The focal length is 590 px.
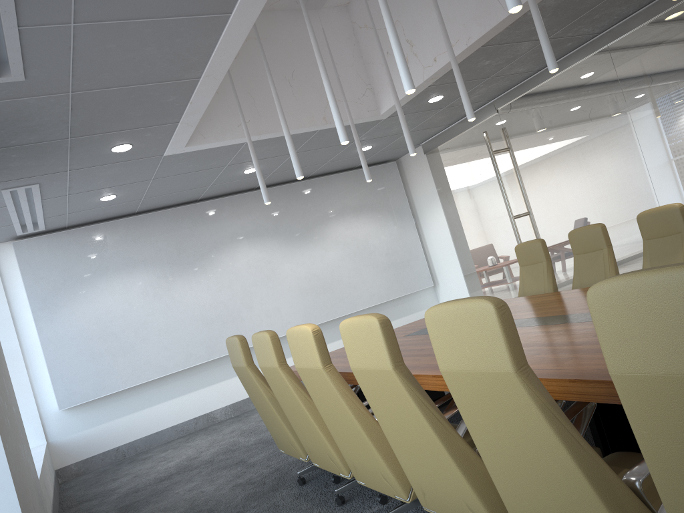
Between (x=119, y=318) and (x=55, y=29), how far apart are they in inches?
234

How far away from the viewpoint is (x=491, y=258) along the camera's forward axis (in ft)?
32.1

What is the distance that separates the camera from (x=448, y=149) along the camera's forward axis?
1005 cm

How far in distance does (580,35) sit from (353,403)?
18.3 ft

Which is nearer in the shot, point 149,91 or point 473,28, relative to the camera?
point 149,91

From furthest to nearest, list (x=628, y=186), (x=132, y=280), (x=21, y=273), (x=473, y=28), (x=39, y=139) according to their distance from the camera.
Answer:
(x=132, y=280), (x=21, y=273), (x=628, y=186), (x=473, y=28), (x=39, y=139)

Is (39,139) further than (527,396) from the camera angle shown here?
Yes

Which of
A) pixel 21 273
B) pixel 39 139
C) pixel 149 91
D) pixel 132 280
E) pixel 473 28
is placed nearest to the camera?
pixel 149 91

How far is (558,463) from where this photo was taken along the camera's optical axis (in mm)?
1992

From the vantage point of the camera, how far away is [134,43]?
3.94 metres

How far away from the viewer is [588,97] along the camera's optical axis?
7454 millimetres

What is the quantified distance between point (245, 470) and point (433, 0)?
4.93 meters

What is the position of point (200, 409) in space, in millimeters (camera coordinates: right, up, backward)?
(-2216, -2393, -9247)

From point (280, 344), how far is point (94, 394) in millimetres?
5511

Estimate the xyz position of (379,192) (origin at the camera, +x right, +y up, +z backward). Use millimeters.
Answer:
(690, 1187, -11024)

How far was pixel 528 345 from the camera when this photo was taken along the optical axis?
3569mm

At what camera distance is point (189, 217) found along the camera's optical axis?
9.45 m

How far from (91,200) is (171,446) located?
12.0ft

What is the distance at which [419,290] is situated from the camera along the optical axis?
36.3 ft

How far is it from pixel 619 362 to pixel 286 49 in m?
6.53

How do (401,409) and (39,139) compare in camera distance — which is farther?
(39,139)

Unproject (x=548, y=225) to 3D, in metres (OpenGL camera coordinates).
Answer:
(2.97, 0.45, -8.55)

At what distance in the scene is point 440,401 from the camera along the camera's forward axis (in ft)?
11.7
